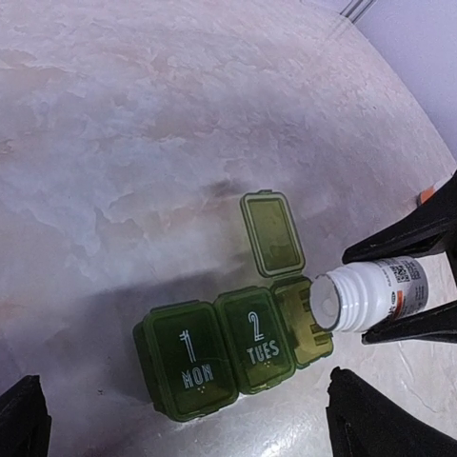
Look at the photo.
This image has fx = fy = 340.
gripper to the white plastic pill bottle: go left or go right?
A) right
B) left
A)
Estimate the vertical offset, in the gripper frame, from the end-effector axis to the white plastic pill bottle. Give it in cm.
1 centimeter up.
What distance is the white plastic pill bottle from the camera at?
A) 20 centimeters
B) 12 centimeters
B)
